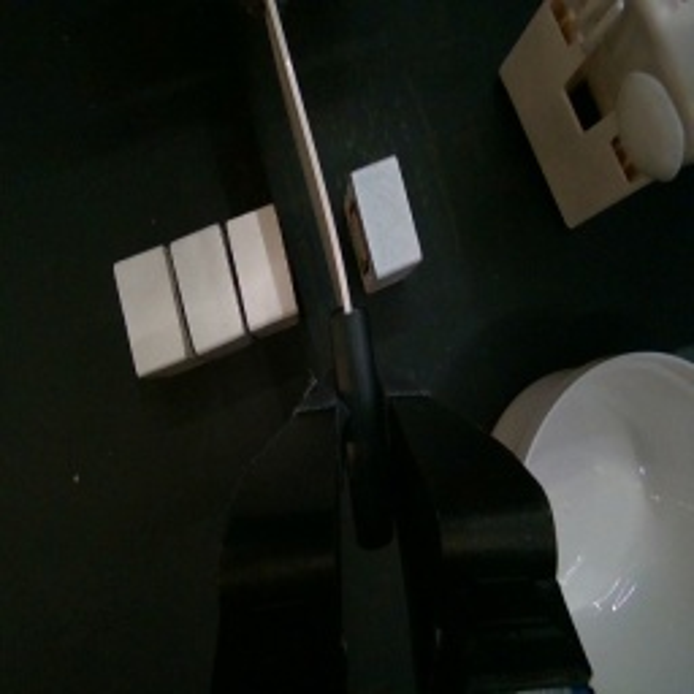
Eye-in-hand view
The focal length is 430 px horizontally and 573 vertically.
**Does the three-block roll at (x=201, y=296) fall at a range of less than 0.13 meters from the camera?**
No

**What's the as-the-crow-flies distance from the three-block roll at (x=201, y=296) to point (x=123, y=673) (m)?**
0.145

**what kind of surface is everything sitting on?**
It's all on a plain, very dark flat surface.

**Nearer to camera: point (x=123, y=673), or point (x=307, y=554)?**
point (x=307, y=554)

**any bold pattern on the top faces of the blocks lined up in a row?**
no, they look plain

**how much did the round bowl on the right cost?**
can't tell from a photo

